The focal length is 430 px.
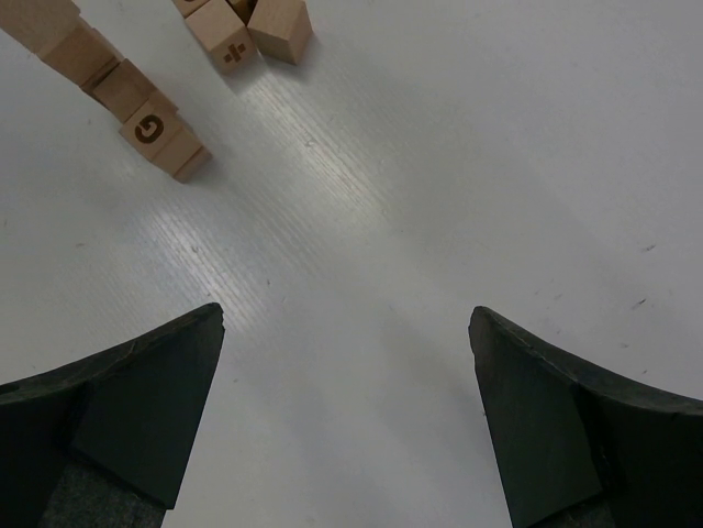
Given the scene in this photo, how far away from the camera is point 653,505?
60 mm

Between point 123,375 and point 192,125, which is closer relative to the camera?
point 123,375

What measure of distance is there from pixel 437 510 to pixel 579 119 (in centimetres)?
27.1

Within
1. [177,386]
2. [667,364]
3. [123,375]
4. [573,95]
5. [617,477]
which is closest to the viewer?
[617,477]

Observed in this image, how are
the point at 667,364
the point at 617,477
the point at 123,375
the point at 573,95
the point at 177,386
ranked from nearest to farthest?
the point at 617,477 → the point at 123,375 → the point at 177,386 → the point at 667,364 → the point at 573,95

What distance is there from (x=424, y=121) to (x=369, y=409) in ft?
0.64

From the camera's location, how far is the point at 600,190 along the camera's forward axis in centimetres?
28.3

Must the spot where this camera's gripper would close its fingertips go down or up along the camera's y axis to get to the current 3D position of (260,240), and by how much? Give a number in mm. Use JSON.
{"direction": "up", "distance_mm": 33}

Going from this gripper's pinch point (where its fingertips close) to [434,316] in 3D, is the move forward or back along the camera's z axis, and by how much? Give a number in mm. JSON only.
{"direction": "forward", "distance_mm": 131}

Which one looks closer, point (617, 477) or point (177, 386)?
point (617, 477)

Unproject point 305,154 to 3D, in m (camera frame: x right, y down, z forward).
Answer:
(-0.038, -0.073, 0.296)

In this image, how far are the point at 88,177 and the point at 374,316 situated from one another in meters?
0.22

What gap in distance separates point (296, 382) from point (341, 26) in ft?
0.81

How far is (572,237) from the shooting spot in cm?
28.1

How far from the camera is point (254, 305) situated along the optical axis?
288mm

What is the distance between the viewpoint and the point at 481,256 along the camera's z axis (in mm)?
283

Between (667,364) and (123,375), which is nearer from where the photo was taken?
(123,375)

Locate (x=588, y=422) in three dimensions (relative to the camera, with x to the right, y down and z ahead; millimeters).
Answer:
(38, 27, 72)

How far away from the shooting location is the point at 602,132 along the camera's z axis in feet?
0.94

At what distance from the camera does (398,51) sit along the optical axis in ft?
0.98

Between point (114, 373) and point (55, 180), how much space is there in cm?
28.6

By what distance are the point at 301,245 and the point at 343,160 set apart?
0.07m

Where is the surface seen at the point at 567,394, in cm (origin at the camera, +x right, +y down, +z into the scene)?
(3.8, 2.4, 7.9)

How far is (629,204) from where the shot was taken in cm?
28.1

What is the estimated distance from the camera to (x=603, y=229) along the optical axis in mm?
280

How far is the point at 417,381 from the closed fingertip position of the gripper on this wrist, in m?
0.15

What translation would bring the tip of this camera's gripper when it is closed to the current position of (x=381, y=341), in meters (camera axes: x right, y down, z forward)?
(0.019, 0.033, 0.132)
